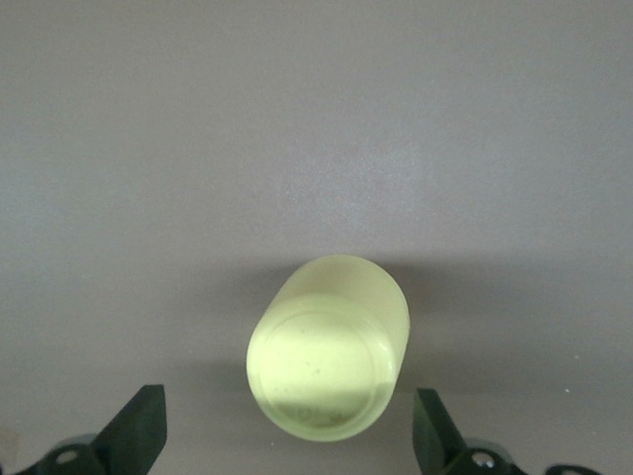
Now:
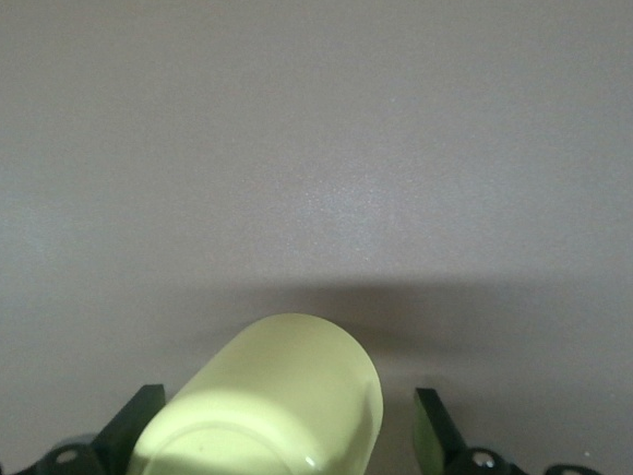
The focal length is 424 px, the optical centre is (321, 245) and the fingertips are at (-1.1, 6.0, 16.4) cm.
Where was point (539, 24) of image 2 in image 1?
[554, 19]
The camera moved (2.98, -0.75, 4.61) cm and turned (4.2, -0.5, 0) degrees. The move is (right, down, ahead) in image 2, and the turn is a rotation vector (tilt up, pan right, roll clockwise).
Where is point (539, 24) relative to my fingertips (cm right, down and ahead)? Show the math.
Match in image 1: (554, 19)
Lens distortion: small
With the camera's turn undone = (554, 19) rotated by (-4.2, 0.5, 0) degrees = (551, 57)
Parallax in y = 57 - 24 = 33 px
Pixels from centre = 57 - 245 = -188 px
Depth = (focal length * move down - pixels from centre * move ahead) / parallax = (424 * (-0.75) - (-188) * 4.61) / 33 = (-318 - (-866.68)) / 33 = 548.68 / 33 = 16.6 cm
Right of the camera ~ 8.7 cm
Down from the camera ~ -8.8 cm
Offset = (right, down, depth) - fingertips = (8.7, -8.8, 16.6) - (-1.1, 6.0, 16.4) = (9.8, -14.8, 0.2) cm
Would the fingertips close on that exact spot? no
